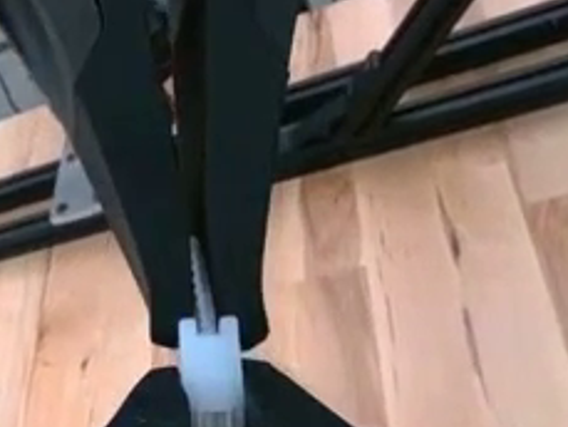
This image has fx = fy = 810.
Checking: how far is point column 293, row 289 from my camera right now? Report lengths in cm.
49 cm
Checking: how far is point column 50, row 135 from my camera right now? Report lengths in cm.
68 cm
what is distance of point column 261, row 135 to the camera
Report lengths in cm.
11 cm
